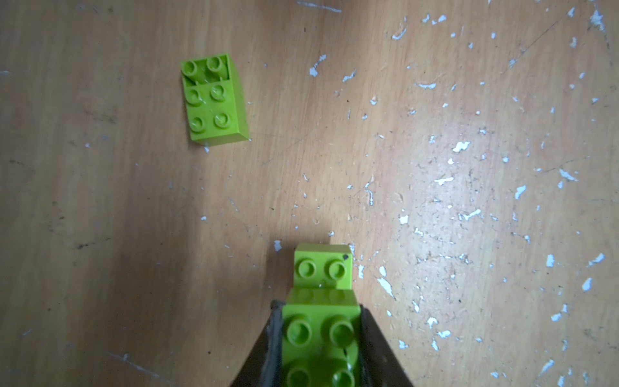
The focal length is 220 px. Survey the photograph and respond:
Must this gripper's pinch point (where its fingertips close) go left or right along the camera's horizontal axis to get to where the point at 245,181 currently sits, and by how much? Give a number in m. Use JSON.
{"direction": "left", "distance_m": 0.051}

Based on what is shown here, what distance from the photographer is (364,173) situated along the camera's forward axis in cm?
15.2

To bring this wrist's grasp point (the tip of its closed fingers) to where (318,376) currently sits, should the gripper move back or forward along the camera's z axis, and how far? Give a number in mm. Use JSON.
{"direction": "back", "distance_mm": 20}

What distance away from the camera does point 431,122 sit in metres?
0.15

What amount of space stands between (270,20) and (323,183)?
0.369 ft

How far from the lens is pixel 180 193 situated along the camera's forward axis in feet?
0.51

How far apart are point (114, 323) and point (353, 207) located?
19.3 centimetres

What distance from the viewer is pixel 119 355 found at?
16.0cm

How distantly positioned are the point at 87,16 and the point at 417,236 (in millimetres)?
276

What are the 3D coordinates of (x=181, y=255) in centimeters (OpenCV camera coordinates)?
(-9.8, 4.1, 15.7)

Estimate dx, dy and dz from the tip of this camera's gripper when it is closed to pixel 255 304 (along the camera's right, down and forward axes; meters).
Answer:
(-0.044, 0.023, 0.061)

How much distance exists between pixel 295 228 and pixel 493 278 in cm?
14.2

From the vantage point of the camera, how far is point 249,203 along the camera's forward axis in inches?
6.07

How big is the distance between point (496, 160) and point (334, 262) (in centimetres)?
13.6

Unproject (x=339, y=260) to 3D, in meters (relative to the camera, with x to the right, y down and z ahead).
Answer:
(0.011, 0.028, 0.103)

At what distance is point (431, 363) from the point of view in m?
0.15

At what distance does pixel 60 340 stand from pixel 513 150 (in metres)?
0.35

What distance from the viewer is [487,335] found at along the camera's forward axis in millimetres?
153

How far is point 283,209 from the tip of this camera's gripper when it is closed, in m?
0.07

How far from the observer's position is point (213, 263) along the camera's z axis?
156 millimetres

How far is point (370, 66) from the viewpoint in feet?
0.49

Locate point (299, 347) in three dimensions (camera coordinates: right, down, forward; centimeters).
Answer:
(-0.7, 5.2, 7.9)
